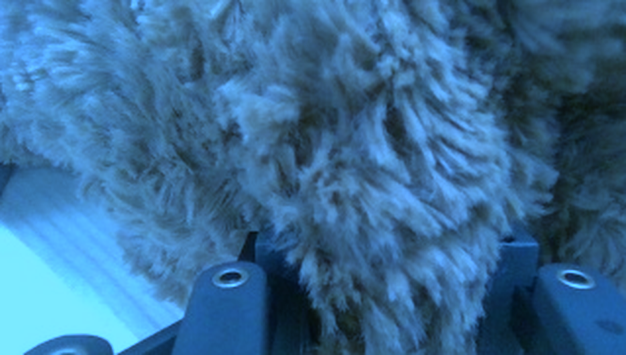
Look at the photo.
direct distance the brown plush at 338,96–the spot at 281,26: 0.6 in
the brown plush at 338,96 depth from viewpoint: 2.9 in
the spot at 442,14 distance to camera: 2.8 in
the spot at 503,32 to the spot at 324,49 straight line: 1.2 in
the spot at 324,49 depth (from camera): 2.8 in
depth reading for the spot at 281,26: 2.9 in
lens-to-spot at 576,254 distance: 3.5 in
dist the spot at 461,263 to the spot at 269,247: 1.4 in
